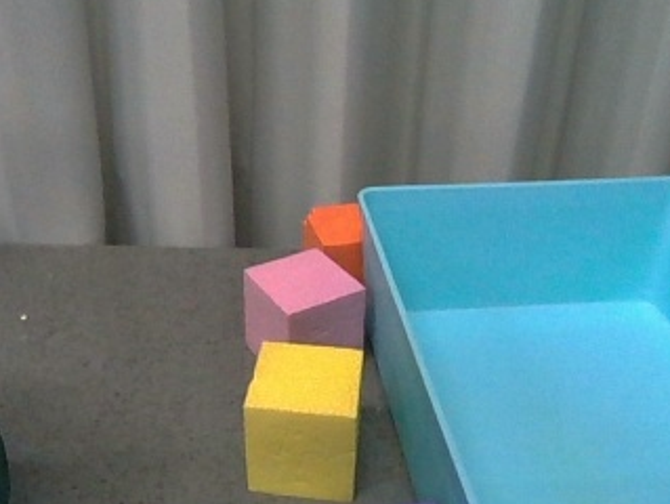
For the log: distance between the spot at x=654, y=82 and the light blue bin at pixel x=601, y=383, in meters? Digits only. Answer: 0.252
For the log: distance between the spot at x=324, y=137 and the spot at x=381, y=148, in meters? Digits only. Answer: 0.060
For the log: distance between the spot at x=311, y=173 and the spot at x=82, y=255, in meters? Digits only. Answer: 0.206
